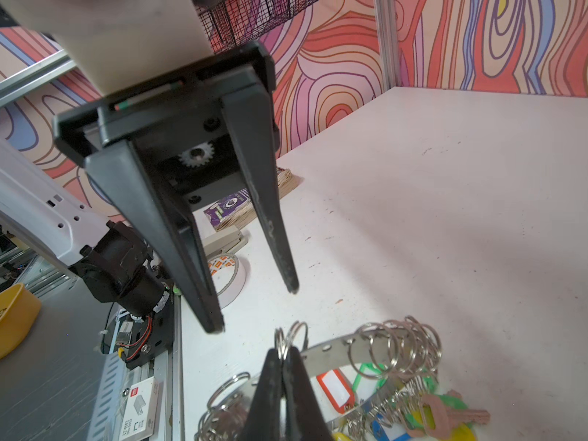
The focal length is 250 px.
1. Is pixel (517,385) at a shallower depth than pixel (341,176)?
Yes
2. Now determine: pixel (409,55) or pixel (170,311), which is farther from the camera?
As for pixel (409,55) and pixel (170,311), the farther away is pixel (409,55).
3. What's the straight distance from pixel (409,55) over to pixel (517,385), in centimeters?
The real-world distance between pixel (409,55) and pixel (517,385) is approximately 73.2 centimetres.
4. Please tell me the depth of pixel (388,89) as seen from the camera. I need it in centimeters.
The picture puts pixel (388,89) at a depth of 76.1 centimetres.
